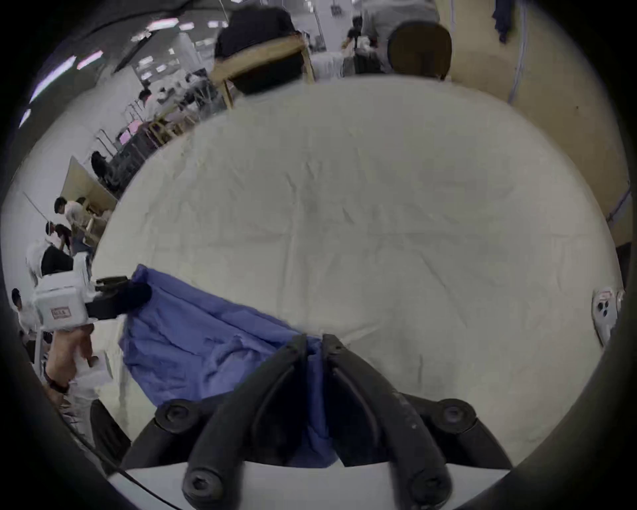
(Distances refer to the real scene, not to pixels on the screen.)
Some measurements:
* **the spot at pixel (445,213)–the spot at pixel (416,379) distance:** 19 cm
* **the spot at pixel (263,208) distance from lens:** 26 cm
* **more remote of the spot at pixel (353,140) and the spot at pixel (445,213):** the spot at pixel (353,140)
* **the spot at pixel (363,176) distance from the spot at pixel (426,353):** 23 cm
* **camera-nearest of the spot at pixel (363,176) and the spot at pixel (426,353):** the spot at pixel (426,353)
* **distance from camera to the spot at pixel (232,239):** 25 cm
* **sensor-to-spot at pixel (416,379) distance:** 13 cm
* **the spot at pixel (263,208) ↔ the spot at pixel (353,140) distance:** 20 cm
